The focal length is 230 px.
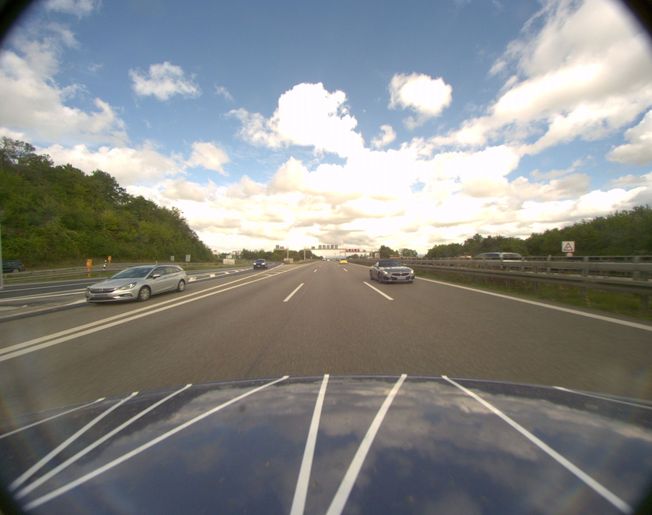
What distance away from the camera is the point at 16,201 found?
32.4 metres

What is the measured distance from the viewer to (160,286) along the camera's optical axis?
1009cm

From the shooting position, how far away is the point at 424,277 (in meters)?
16.5

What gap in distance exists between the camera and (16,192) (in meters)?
35.4

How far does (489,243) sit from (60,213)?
100849 mm

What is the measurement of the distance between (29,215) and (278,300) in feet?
162

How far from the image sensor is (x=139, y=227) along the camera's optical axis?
64.4 m

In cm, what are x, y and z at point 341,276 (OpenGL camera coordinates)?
(116, -141, -1922)

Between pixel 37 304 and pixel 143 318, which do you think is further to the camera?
pixel 37 304

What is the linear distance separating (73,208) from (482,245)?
104077mm

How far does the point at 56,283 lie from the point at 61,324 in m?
18.6

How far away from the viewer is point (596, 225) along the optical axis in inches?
2761

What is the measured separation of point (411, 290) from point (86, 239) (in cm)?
5675

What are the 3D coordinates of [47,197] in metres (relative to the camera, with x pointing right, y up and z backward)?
(-50.99, 11.39, -41.66)

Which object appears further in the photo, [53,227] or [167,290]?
[53,227]

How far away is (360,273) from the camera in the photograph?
71.6 ft

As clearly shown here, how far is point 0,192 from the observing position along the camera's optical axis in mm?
32877

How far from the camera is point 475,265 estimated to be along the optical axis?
38.5 feet

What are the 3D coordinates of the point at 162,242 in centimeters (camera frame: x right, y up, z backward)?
(-4473, 490, -6207)

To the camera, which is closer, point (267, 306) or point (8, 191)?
point (267, 306)

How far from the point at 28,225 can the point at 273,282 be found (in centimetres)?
4401

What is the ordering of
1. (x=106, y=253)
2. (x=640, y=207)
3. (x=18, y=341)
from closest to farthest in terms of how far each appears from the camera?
(x=18, y=341)
(x=106, y=253)
(x=640, y=207)

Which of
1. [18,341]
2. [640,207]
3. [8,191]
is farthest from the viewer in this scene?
[640,207]
